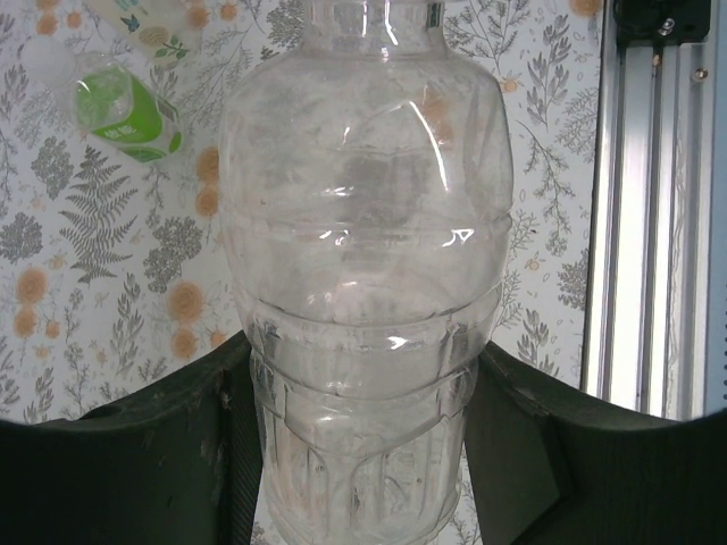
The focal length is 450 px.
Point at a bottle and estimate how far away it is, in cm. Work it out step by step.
Pixel: (102, 97)
Opposite edges: (82, 128), (122, 67)
Span in pixels = sqrt((122 - 82)^2 + (128 - 67)^2) = 73 px
True span ≈ 6.3 cm
Depth = focal length * true span / span in pixels = 450 * 6.3 / 73 = 38.8 cm
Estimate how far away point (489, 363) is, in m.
0.106
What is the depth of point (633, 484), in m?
0.052
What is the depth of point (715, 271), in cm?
36.5
